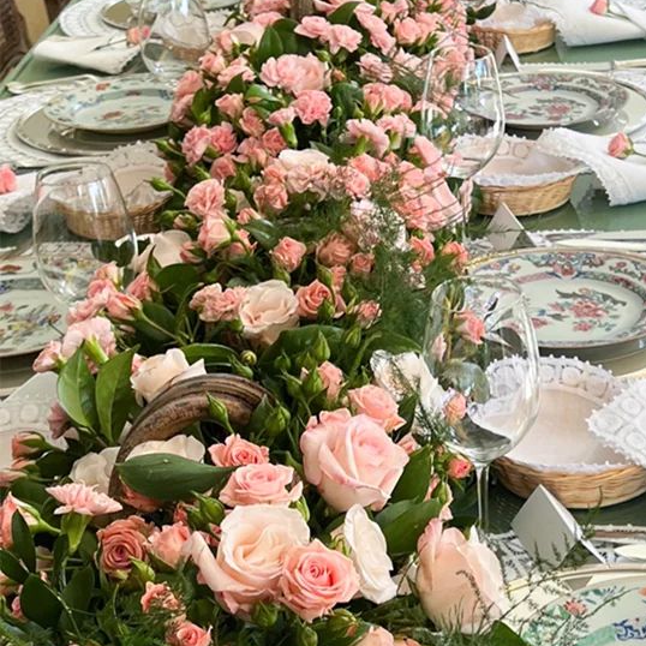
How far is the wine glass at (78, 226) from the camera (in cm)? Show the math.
Opposite edges: (74, 163), (74, 305)
True size: about 12.4 cm
Size in the image = 305 - 163 = 142 px
Focal length: about 1370 px
Distance from the camera = focal length * true size / size in the image = 1370 * 12.4 / 142 = 119.6 cm
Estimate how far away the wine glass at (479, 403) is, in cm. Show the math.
Opposite edges: (505, 282), (482, 530)
True size: about 16.7 cm
Size in the image = sqrt((505 - 482)^2 + (530 - 282)^2) = 249 px
Distance from the camera = focal length * true size / size in the image = 1370 * 16.7 / 249 = 91.9 cm
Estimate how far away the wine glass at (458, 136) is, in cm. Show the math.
Opposite edges: (463, 55), (463, 225)
True size: about 17.1 cm
Size in the image = 225 - 55 = 170 px
Distance from the camera = focal length * true size / size in the image = 1370 * 17.1 / 170 = 137.8 cm
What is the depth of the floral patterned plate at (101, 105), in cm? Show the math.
Opposite edges: (44, 113), (174, 94)
True size: about 18.8 cm
Size in the image = sqrt((174 - 44)^2 + (113 - 94)^2) = 131 px
Distance from the camera = focal length * true size / size in the image = 1370 * 18.8 / 131 = 196.6 cm
